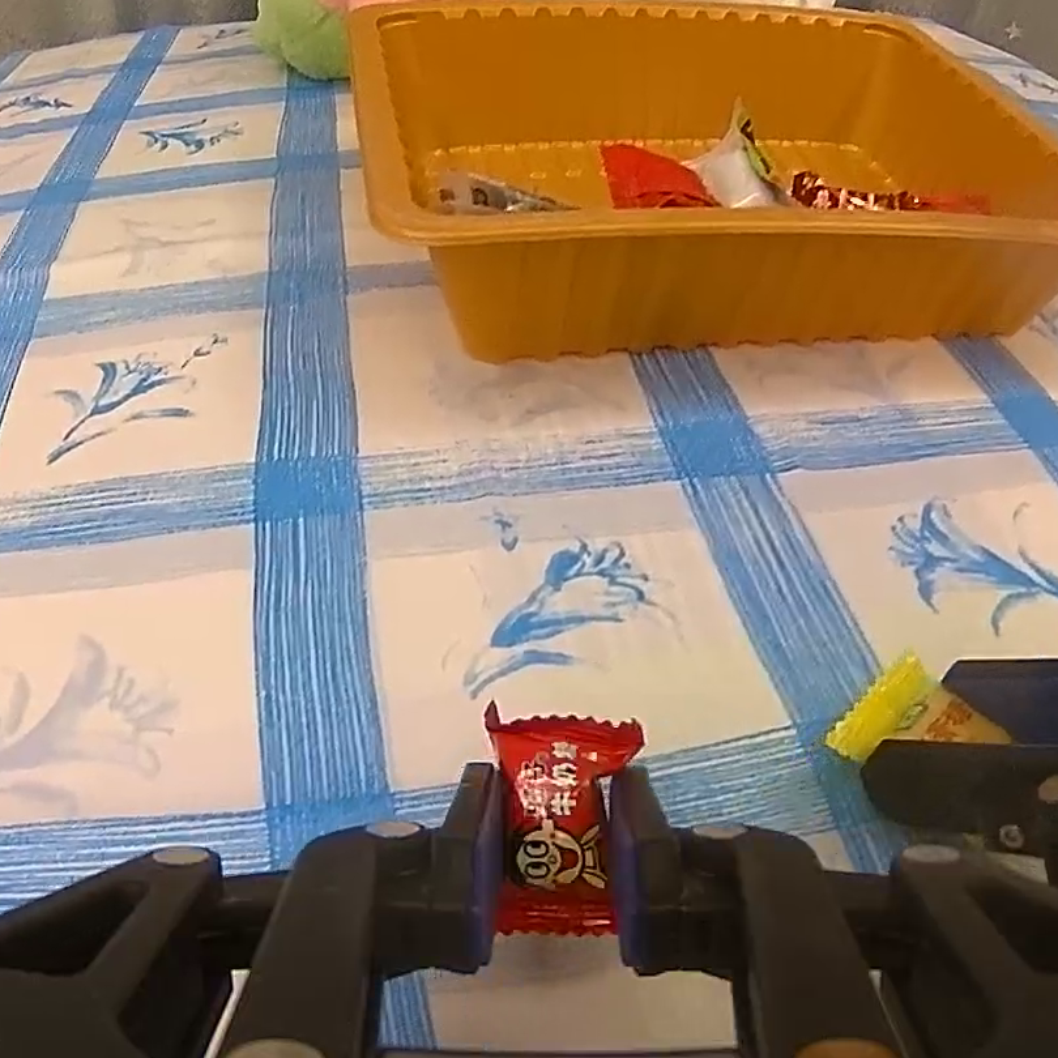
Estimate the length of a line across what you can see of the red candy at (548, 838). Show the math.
True size ≈ 3.4 cm
Edge pixels: (537, 931), (565, 716)
Apparent size = √((565 − 537)² + (931 − 716)²) = 217 px
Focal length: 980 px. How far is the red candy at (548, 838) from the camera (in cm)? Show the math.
Distance = focal length × true size ÷ apparent size = 980 × 3.4 ÷ 217 = 15.4 cm
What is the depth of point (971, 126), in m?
0.363
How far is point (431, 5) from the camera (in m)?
0.365
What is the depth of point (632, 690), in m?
0.215
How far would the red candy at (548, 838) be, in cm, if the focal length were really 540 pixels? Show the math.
Distance = focal length × true size ÷ apparent size = 540 × 3.4 ÷ 217 = 8.5 cm
